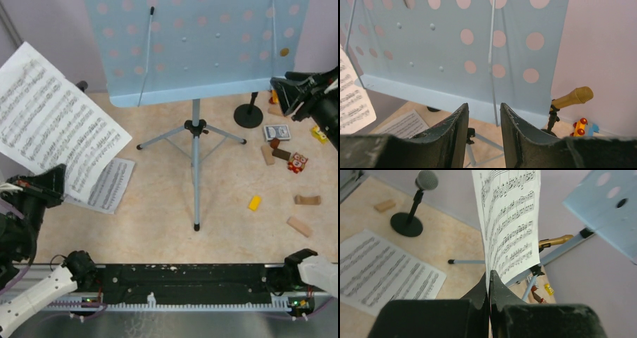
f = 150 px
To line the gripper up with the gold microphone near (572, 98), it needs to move 0.25 m right.
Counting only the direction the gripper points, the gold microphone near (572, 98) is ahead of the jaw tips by 0.18 m.
